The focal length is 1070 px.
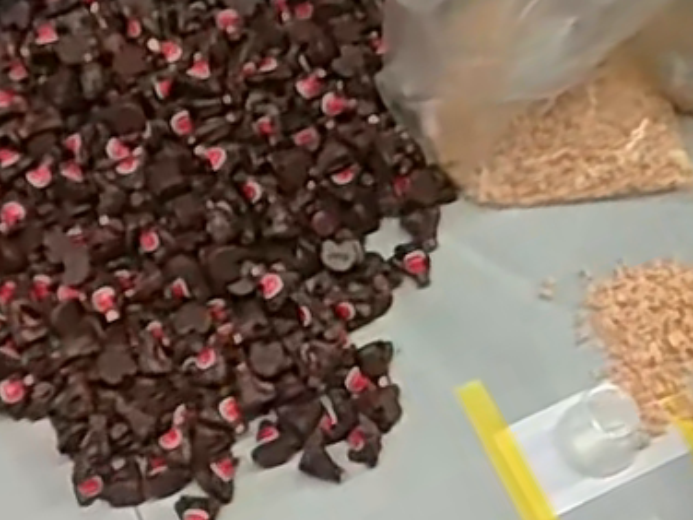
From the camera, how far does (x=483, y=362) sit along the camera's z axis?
54.5cm

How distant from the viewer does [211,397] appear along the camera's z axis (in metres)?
0.527

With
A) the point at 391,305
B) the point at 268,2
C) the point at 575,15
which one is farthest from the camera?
the point at 268,2

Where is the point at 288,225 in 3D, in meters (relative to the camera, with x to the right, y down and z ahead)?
(-0.030, -0.018, 0.560)

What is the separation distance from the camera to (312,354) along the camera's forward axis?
527 mm

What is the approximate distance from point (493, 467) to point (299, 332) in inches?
4.56

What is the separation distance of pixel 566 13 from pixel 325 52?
15.1cm

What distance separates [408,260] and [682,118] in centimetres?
17.7

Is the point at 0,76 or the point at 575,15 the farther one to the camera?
the point at 0,76

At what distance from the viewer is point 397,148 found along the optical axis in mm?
575

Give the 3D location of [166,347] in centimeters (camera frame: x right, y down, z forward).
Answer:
(-9.0, 4.4, 54.0)

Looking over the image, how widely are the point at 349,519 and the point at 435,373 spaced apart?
0.086 metres

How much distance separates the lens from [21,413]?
1.767ft

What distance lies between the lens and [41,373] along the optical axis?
53.5 centimetres

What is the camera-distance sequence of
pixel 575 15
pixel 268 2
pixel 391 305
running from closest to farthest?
pixel 575 15
pixel 391 305
pixel 268 2

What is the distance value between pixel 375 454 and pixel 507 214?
0.502 feet

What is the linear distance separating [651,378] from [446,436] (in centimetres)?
10.6

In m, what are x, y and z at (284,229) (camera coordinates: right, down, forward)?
(-0.032, -0.016, 0.561)

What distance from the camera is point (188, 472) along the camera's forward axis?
519 mm

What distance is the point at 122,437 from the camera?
519mm

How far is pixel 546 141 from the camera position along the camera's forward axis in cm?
58.2

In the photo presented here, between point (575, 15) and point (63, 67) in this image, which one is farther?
point (63, 67)

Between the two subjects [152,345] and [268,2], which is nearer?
[152,345]
